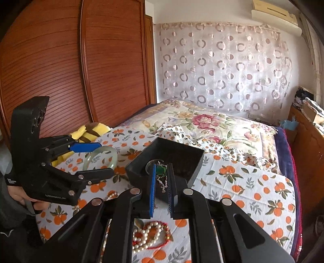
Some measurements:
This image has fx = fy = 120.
- How far from the camera would you say the surface at 196,202 is? Give it in meters. Reply in plain English.
- About 0.07 m from the camera.
- How far from the camera would you say the surface at 241,143 is? Give it in meters. Reply in plain English.
- About 0.78 m from the camera.
- How far from the camera would you say the surface at 115,106 is? Give it in meters. Reply in plain English.
- About 1.05 m from the camera.
- How far from the camera would you say the green pendant near 161,171 is? Give it in meters. Reply in plain English.
- About 0.12 m from the camera.
- How far from the camera would you say the surface at 234,46 is? Give it in meters. Reply in plain English.
- About 1.23 m from the camera.
- How far from the camera would you say the surface at 152,158 is? Give it in meters. Reply in plain English.
- About 0.32 m from the camera.
- dist the green pendant near 161,171 to the surface at 135,44? Give it in meters. Reply in plain English.
- About 1.31 m.
